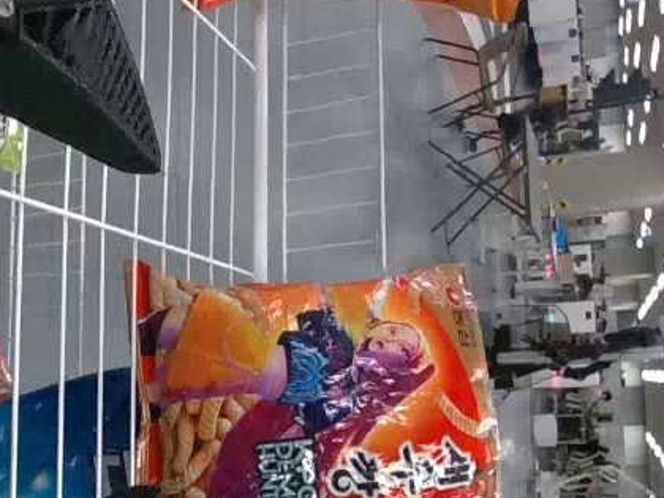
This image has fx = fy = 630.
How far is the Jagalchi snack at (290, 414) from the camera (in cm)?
37.0
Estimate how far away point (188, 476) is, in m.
0.324
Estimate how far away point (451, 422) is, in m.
0.372
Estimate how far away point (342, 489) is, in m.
0.339
